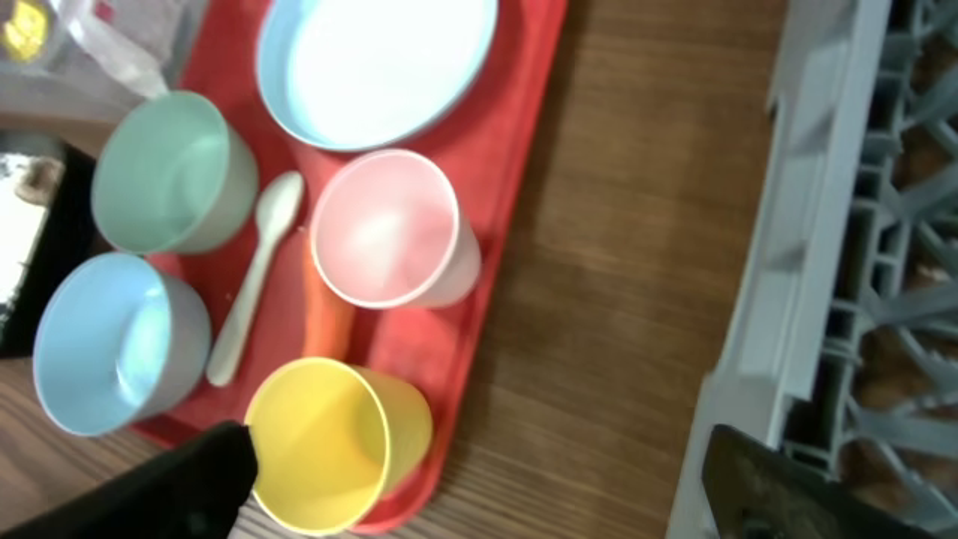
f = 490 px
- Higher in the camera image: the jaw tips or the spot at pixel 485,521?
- The jaw tips
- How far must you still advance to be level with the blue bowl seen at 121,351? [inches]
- 9.1in
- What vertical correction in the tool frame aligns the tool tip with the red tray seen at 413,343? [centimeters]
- Down 9.6cm
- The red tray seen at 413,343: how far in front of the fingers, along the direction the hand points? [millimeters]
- 183mm
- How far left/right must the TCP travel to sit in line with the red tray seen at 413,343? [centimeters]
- Left 3.9cm
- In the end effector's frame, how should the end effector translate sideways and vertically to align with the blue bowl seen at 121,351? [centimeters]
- Left 26.9cm and down 13.7cm
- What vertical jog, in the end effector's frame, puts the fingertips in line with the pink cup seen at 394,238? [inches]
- Down 1.4in
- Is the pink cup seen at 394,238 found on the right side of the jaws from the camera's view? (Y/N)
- N
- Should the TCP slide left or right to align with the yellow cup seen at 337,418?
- Left
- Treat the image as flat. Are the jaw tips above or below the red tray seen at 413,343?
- Below
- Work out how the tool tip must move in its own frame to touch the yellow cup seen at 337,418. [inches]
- Left 3.1in, down 4.8in and forward 5.6in
